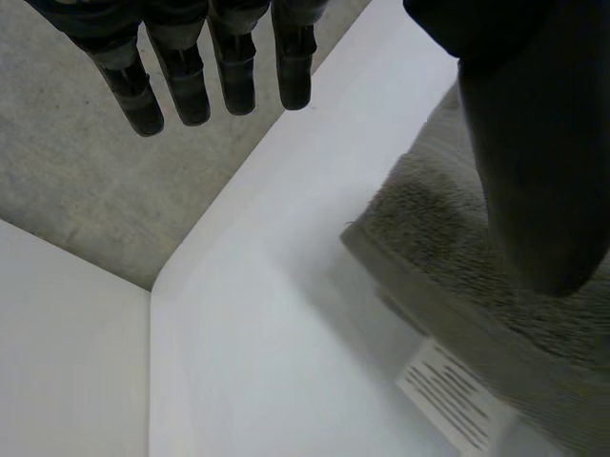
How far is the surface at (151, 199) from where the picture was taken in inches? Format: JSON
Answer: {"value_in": 22.5}
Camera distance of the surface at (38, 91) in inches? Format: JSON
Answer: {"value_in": 18.7}
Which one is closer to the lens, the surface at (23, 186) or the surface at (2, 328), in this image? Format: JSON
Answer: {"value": "surface at (2, 328)"}
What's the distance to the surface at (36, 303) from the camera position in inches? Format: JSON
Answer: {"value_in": 16.4}
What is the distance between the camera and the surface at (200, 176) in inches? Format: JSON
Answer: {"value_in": 23.1}
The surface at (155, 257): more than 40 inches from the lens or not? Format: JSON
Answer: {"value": false}
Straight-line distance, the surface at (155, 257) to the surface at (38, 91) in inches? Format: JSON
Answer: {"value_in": 10.9}
